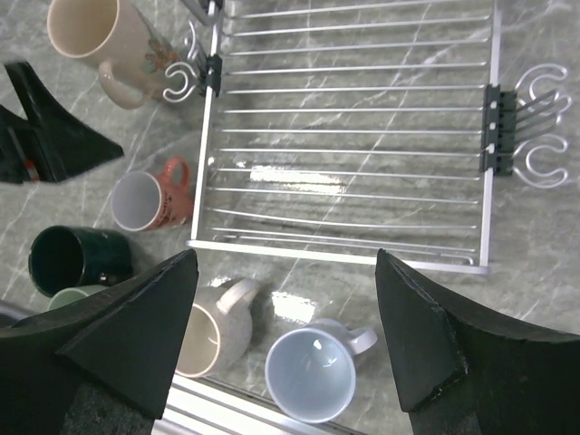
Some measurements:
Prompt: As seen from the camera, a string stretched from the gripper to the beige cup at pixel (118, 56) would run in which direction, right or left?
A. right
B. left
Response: B. left

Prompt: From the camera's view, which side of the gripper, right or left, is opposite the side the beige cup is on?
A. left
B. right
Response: B. right

